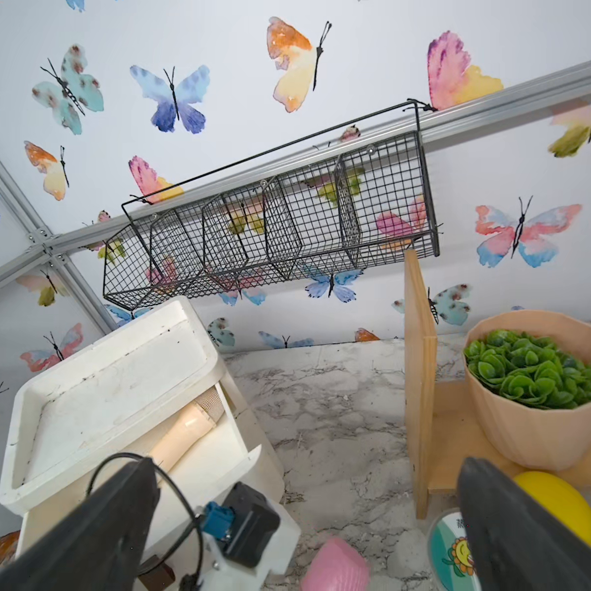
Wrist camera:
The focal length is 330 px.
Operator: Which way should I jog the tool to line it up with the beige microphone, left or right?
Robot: left
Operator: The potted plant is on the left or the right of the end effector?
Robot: right
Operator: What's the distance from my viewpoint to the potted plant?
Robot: roughly 31.8 centimetres
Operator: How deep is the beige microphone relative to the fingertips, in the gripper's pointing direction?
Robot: roughly 25.2 centimetres
